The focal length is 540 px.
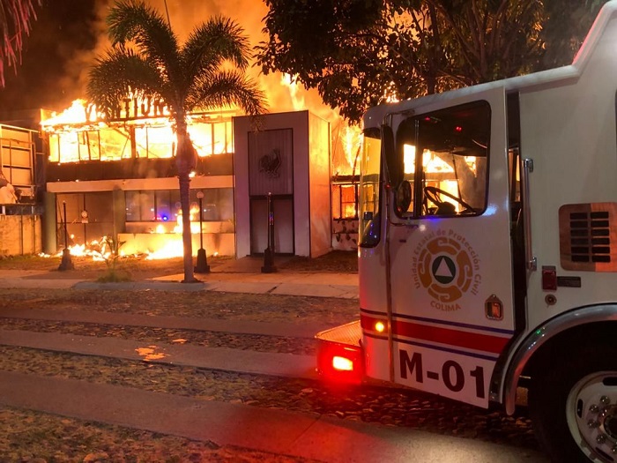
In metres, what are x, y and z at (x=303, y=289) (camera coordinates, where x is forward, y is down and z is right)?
(12.93, 1.40, -0.12)

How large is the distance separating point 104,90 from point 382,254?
11.2 m

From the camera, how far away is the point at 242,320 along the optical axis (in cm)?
947

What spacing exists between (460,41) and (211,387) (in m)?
6.96

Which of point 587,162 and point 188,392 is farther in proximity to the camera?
point 188,392

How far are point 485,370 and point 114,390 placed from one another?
13.1 ft

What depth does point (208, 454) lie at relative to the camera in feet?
13.7

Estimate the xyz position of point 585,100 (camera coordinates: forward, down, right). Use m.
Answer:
(3.29, -0.80, 1.70)

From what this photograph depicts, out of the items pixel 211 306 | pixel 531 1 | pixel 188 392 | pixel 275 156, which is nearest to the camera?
pixel 188 392

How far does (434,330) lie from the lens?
3.92 meters

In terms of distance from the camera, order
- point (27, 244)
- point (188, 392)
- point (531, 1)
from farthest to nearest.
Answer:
point (27, 244), point (531, 1), point (188, 392)

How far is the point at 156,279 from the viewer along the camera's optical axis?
1554cm

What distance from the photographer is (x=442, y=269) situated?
3877mm

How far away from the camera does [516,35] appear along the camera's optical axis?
9695mm

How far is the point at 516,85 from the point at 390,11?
252 inches

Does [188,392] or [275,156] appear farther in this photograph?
[275,156]

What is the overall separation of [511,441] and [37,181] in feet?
92.0

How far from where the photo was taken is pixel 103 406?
5242mm

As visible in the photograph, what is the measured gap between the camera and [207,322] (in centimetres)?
930

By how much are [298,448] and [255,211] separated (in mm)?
16903

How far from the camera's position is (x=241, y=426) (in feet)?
15.3

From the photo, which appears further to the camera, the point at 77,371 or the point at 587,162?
the point at 77,371

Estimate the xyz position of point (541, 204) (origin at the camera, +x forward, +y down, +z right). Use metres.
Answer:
(3.42, -0.17, 1.48)
